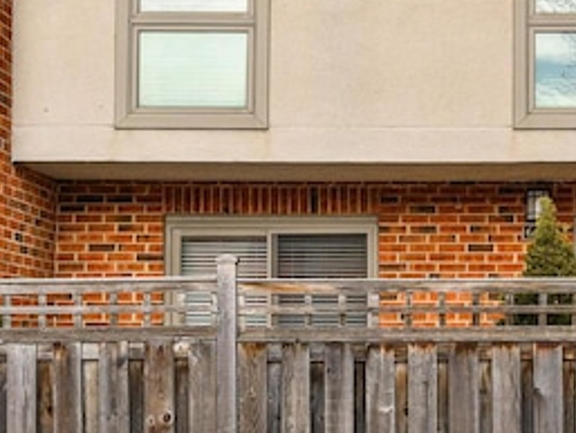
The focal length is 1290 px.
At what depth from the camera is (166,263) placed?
984 centimetres

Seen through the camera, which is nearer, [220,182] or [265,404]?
[265,404]

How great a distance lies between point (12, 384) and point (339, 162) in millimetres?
3332

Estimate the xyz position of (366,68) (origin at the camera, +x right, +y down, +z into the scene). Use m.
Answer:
(0.53, -1.00, 8.68)

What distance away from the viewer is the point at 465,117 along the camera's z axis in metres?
8.63

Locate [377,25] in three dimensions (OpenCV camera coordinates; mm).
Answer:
(608, -1293, 8665)

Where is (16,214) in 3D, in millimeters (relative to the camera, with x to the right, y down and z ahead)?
(-1861, -20, 8991)

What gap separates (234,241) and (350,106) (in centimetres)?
175

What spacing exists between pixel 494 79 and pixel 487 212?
1.42 meters

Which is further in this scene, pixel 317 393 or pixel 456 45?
pixel 456 45

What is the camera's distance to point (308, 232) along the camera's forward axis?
387 inches

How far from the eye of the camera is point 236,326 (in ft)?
19.8

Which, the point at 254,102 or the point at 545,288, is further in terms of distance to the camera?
the point at 254,102

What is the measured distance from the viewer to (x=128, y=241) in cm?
983

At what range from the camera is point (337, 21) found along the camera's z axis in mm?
8687

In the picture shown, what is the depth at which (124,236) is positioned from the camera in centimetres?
984

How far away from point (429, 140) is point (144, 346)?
10.6 feet

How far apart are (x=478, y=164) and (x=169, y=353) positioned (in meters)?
3.41

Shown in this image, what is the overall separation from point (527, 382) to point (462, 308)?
0.46m

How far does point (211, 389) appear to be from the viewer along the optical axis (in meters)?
6.05

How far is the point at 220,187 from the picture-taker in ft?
32.2
